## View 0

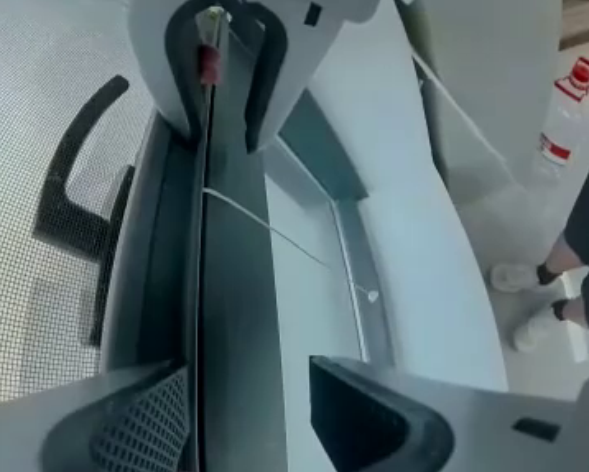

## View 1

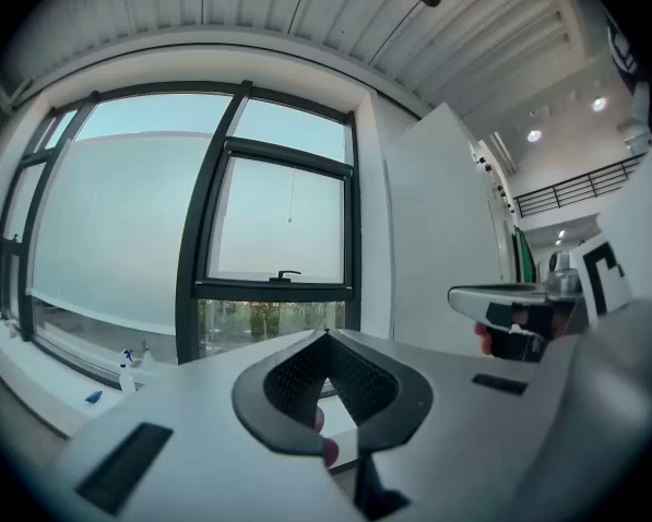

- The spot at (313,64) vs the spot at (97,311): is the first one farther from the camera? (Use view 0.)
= Yep
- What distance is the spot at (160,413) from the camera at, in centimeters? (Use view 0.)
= 5.9
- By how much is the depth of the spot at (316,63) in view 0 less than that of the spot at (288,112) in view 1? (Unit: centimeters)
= 91.1
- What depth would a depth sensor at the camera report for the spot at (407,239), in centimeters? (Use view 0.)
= 78.4
